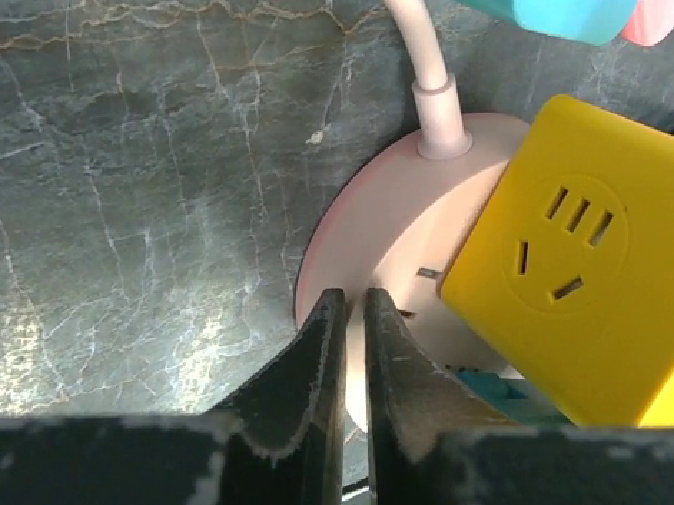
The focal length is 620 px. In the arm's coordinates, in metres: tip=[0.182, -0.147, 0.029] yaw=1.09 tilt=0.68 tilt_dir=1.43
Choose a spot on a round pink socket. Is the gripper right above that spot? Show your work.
Round pink socket: at (364, 235)
Going straight down, the gripper lands at: (309, 257)
Gap right in the image ≈ 0.007 m
Gap up in the image ≈ 0.012 m
Image right, in the arm's axes = (cos(yaw), sin(yaw)) = (cos(1.09), sin(1.09)) = (0.462, 0.887)
Image up, in the arm's axes = (-sin(yaw), cos(yaw)) = (-0.887, 0.462)
Move = gap right * image right + gap up * image up = 0.007 * (0.462, 0.887) + 0.012 * (-0.887, 0.462) = (-0.007, 0.012) m
Target = tip + move = (0.182, -0.147) + (-0.007, 0.012) = (0.175, -0.135) m
Distance to move = sqrt((-0.007)^2 + 0.012^2) = 0.014 m
Lined up (within 0.02 m)? 0.014 < 0.02, so yes
